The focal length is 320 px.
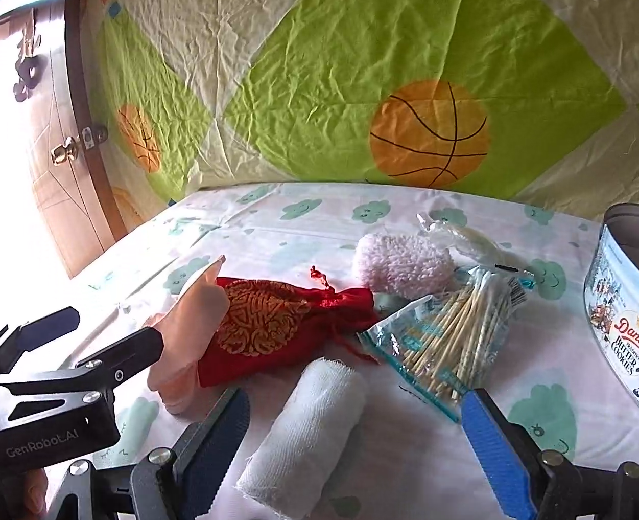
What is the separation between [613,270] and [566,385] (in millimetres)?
86

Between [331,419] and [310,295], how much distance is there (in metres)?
0.087

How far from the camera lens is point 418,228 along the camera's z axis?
32.0cm

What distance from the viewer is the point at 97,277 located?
36.0cm

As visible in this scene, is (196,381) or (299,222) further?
(299,222)

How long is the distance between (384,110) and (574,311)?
11.73 inches

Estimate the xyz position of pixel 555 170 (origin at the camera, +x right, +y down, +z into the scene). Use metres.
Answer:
(0.283, -0.124, 0.297)

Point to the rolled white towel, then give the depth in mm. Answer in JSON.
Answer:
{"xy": [305, 441], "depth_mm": 117}

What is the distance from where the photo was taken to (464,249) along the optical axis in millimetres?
218

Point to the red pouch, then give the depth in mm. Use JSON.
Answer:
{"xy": [275, 323], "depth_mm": 181}

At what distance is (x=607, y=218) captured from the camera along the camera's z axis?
0.180 meters

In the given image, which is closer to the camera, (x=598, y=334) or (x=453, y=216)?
(x=598, y=334)

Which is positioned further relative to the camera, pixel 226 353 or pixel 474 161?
pixel 474 161

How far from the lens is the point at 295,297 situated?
0.198m

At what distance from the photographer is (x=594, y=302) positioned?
0.166m

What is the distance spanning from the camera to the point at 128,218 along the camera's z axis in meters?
0.723

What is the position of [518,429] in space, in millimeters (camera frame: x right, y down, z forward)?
(60, 50, 71)

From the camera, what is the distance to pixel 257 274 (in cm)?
28.8

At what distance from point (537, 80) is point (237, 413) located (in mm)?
389
